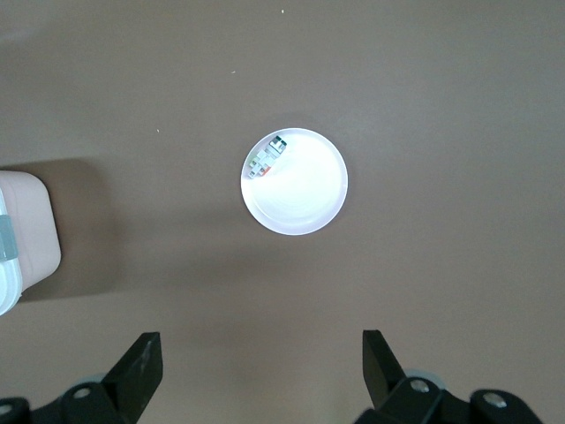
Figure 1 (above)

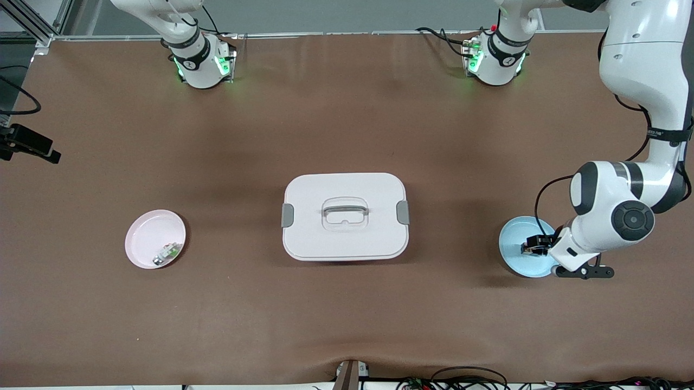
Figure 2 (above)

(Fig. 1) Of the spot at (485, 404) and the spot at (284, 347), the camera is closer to the spot at (485, 404).
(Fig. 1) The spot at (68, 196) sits six hundred twenty-six millimetres from the camera.
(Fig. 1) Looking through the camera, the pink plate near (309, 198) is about six hundred six millimetres away.
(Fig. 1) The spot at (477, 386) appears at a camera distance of six hundred fifty-two millimetres.
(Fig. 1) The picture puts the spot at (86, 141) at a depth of six hundred eleven millimetres.
